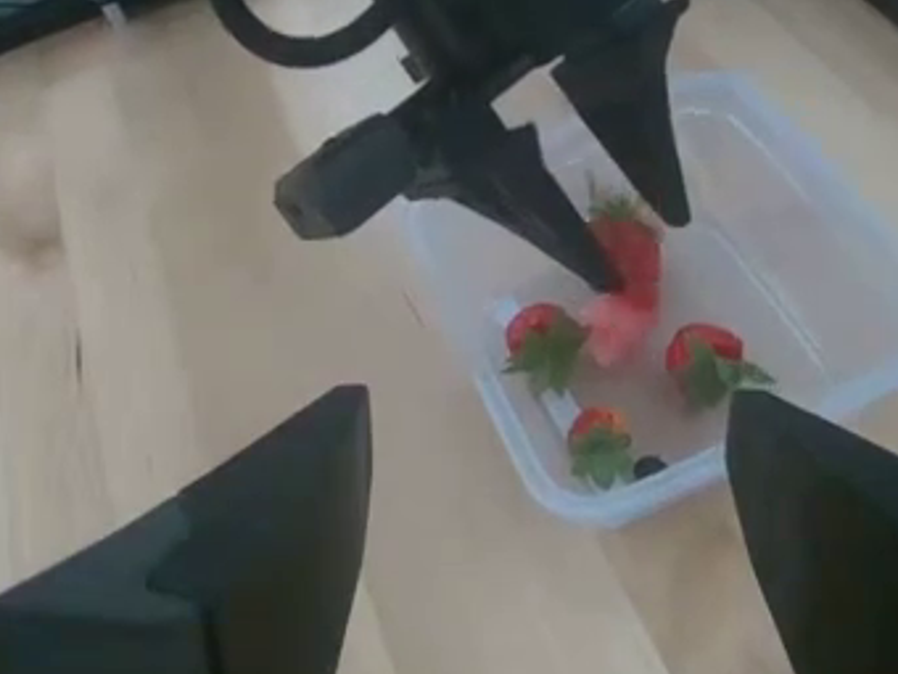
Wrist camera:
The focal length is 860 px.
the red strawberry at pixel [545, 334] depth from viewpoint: 36.4 cm
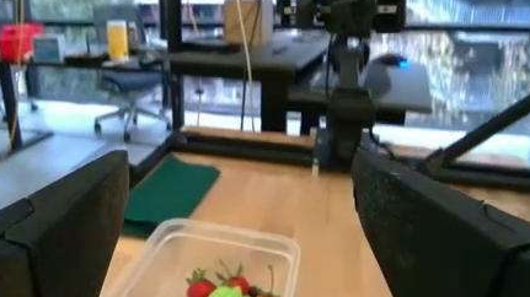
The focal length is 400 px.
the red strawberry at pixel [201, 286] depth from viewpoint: 44.2 cm
